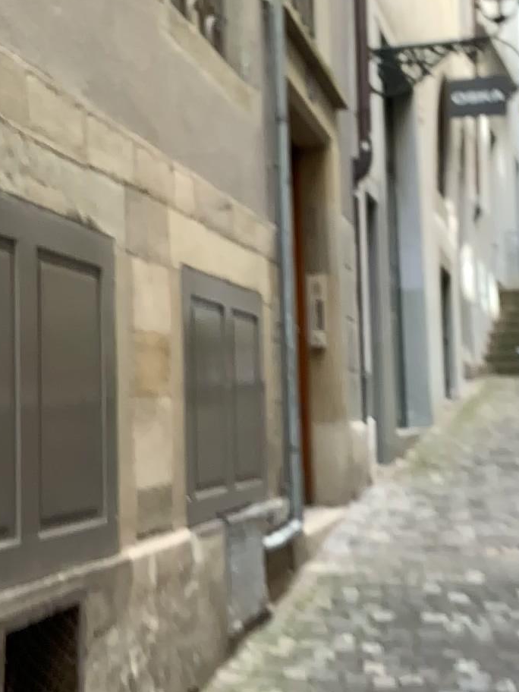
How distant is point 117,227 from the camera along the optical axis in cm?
346

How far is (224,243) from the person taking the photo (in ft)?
15.3

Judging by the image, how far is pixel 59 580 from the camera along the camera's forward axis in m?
2.92

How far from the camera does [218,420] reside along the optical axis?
4.46 metres

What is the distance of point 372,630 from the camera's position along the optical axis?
15.3 feet

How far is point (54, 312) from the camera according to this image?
299 centimetres

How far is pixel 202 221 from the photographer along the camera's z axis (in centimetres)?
435

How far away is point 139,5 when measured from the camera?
3822 millimetres

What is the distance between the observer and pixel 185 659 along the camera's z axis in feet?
12.6
